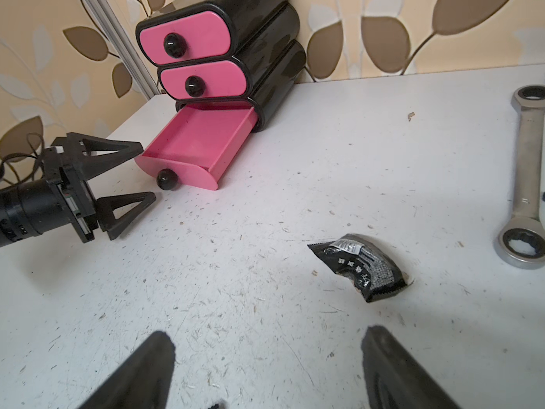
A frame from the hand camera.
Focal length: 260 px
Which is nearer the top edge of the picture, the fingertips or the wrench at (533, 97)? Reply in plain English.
The wrench at (533, 97) is closer to the top edge than the fingertips.

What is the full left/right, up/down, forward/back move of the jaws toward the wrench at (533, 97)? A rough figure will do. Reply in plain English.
Looks like 0.32 metres to the right, 0.05 metres up and 0.27 metres forward.

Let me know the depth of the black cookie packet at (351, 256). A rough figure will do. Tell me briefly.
Close to 0.23 metres.

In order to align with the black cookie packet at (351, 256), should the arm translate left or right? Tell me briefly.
Right!

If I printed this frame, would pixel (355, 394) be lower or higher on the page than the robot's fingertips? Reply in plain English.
In the frame, pixel (355, 394) appears lower than the robot's fingertips.

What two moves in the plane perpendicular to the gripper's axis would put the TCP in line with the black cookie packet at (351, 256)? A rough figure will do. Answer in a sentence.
The alignment correction needed for the black cookie packet at (351, 256) in gripper coordinates is 0.08 metres to the right and 0.06 metres down.

